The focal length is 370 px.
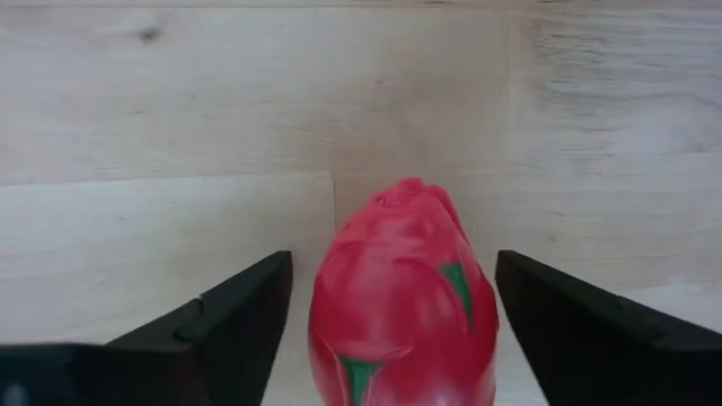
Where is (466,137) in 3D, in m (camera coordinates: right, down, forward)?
(0.032, -0.022, 0.114)

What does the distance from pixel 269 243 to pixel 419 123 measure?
0.192 ft

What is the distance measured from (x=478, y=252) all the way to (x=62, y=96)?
0.130 m

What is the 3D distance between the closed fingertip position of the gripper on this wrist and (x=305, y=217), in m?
0.032

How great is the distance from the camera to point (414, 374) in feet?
0.241

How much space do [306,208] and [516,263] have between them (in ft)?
0.201

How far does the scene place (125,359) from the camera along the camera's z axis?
0.043 meters

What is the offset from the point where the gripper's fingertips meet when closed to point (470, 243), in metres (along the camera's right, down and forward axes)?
(0.025, -0.007, 0.009)

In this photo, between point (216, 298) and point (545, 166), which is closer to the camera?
point (216, 298)

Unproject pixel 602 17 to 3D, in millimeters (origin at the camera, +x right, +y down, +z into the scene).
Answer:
(75, -59, 113)

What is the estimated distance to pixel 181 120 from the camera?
0.104 m

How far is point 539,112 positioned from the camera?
4.53 inches

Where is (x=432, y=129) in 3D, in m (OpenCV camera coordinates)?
(0.021, -0.024, 0.112)

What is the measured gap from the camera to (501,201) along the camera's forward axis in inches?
4.63

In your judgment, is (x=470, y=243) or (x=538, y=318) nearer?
(x=538, y=318)

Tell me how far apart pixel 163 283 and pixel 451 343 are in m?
0.086

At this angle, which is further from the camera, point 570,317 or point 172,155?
point 172,155

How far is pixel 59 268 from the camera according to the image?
106mm

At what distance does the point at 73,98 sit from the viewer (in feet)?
0.329

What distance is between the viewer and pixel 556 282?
0.081 meters

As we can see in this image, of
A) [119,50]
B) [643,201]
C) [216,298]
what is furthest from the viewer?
[643,201]

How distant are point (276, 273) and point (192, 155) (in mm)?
45

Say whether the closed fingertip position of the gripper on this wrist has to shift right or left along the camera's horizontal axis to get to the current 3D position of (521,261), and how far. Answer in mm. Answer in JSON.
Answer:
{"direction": "right", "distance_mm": 32}

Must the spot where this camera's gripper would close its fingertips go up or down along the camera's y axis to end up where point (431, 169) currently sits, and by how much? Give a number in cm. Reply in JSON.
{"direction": "up", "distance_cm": 3.0}

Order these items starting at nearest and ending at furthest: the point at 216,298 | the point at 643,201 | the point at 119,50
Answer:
the point at 216,298 → the point at 119,50 → the point at 643,201

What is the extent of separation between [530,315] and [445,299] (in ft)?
0.089

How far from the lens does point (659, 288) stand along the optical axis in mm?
128
